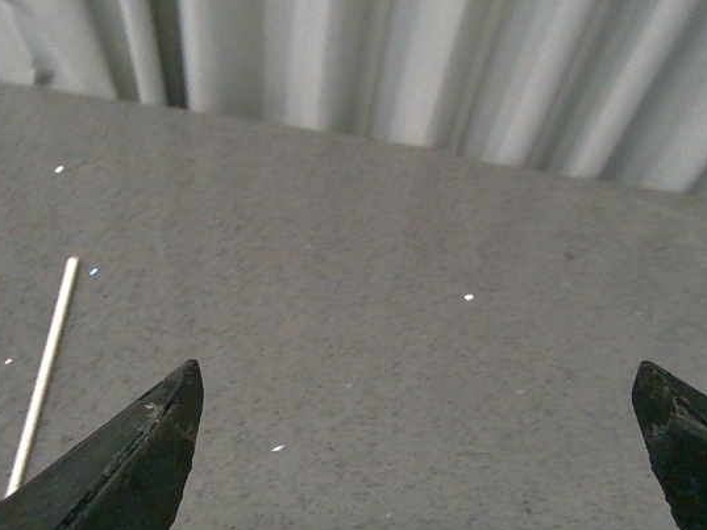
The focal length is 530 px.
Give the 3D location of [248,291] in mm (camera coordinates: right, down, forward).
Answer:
(-86, 21, 432)

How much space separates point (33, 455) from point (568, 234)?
0.503 metres

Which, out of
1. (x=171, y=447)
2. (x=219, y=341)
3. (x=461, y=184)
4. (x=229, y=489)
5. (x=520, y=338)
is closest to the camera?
(x=171, y=447)

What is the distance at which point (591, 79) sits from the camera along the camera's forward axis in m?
0.602

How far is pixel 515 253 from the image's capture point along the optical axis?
51.5 centimetres

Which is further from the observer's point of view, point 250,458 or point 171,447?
point 250,458

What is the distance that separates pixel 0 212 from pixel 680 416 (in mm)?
524

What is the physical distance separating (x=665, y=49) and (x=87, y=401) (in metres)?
0.629

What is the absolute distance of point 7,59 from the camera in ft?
1.934

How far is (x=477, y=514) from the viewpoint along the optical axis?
0.331 m

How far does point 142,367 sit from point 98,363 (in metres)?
0.031

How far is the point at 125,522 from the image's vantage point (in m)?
0.073

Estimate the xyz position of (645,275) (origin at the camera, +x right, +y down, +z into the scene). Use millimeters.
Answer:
(296, 11, 522)

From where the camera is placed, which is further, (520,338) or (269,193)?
(269,193)

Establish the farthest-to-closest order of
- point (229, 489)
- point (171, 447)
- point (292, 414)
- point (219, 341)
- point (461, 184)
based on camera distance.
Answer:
point (461, 184) > point (219, 341) > point (292, 414) > point (229, 489) > point (171, 447)

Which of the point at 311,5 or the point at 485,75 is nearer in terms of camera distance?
the point at 311,5

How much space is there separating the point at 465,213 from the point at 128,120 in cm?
38.4

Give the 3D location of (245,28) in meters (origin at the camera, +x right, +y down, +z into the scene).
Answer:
(-0.120, -0.265, 0.581)

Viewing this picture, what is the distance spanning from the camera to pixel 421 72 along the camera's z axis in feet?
1.928

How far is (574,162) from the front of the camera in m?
0.652

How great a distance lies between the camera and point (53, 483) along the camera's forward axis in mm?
68

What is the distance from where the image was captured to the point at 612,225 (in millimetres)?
575

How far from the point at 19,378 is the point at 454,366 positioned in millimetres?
308
